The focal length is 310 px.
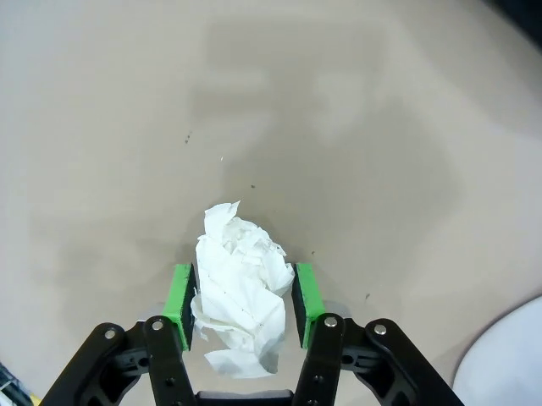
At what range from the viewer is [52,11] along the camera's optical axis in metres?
0.10

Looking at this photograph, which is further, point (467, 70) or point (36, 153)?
point (36, 153)

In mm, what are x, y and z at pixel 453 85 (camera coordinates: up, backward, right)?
(58, -116, 84)

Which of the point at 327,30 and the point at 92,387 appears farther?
the point at 327,30

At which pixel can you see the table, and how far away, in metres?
[356, 127], 0.126 metres

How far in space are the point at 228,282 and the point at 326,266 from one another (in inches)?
2.26

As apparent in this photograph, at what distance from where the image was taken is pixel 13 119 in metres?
0.13

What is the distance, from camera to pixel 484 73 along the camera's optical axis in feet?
0.37

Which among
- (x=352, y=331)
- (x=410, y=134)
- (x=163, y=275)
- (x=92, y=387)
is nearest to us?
(x=92, y=387)

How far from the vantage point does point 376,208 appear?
14.0 centimetres

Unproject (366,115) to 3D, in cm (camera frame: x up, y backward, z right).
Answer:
(4.1, -12.4, 4.1)

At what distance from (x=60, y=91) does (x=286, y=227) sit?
13.5 cm

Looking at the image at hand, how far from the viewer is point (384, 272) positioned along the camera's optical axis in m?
0.15

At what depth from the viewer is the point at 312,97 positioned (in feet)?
0.40

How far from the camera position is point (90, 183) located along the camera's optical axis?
13.9 centimetres

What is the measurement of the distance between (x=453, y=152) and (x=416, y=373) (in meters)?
0.10

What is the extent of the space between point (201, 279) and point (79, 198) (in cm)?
8.6

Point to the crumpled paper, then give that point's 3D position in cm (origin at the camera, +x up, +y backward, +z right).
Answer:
[239, 255], at (-1.7, -11.7, -1.2)

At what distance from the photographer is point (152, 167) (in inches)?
5.33
